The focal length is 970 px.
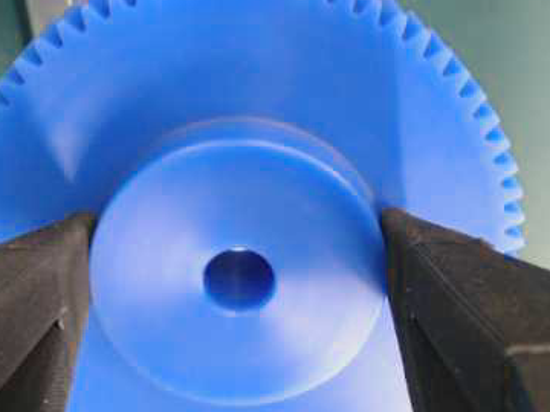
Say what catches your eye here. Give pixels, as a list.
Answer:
- small blue plastic toothed gear (237, 270)

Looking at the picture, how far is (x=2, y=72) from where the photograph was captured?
266mm

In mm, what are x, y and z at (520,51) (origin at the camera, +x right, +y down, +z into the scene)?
(67, -42, 264)

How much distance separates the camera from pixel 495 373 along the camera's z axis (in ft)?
0.338

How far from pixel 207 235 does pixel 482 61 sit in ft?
0.439

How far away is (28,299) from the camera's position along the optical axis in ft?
0.431

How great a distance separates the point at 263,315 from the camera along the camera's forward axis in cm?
16.4

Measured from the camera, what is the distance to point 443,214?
0.584 feet

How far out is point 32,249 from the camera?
0.140m

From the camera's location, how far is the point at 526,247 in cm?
28.9

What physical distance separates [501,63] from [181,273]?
13.9 cm

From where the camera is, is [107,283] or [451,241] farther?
[107,283]

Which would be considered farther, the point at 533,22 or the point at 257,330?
the point at 533,22

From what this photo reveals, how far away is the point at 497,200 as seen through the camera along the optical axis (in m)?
0.175

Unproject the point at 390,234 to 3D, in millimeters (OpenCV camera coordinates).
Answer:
(18, 5, 156)

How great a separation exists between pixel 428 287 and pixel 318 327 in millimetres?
35

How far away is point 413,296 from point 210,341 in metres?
0.040
